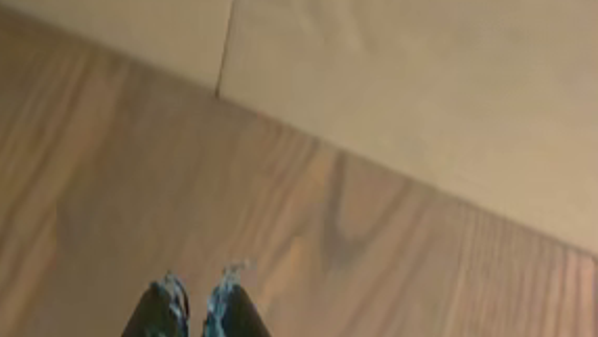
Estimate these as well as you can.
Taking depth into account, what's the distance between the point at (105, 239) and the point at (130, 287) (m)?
Approximately 0.045 m.
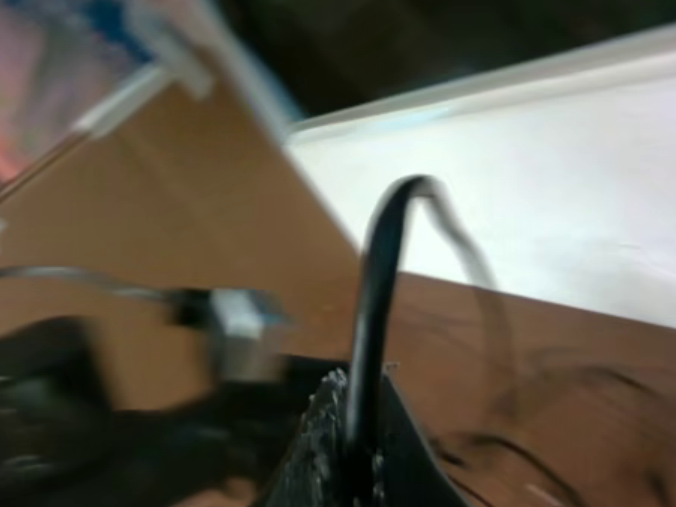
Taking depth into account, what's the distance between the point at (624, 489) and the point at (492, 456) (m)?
Approximately 0.158 m.
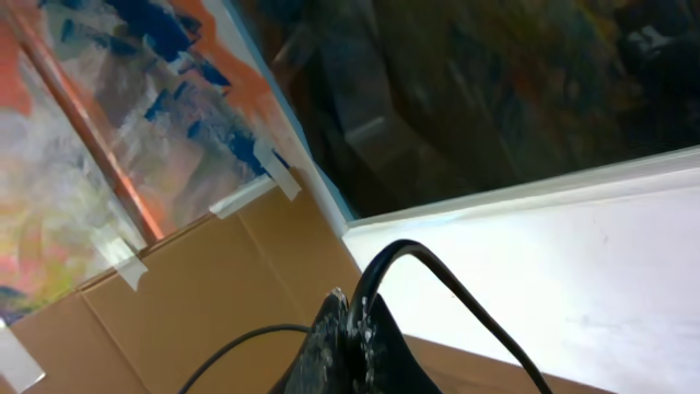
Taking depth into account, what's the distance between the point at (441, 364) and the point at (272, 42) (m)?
Approximately 0.995 m.
